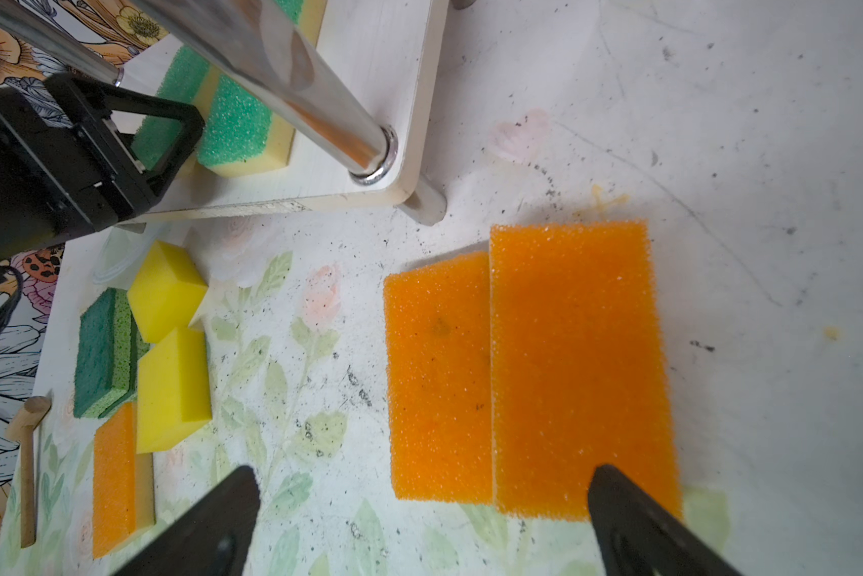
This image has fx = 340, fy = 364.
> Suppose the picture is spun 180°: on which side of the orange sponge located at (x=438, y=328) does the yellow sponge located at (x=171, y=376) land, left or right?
right
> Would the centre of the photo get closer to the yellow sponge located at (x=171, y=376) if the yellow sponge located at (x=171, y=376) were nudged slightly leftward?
no
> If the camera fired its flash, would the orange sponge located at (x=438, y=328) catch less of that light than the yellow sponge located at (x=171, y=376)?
no
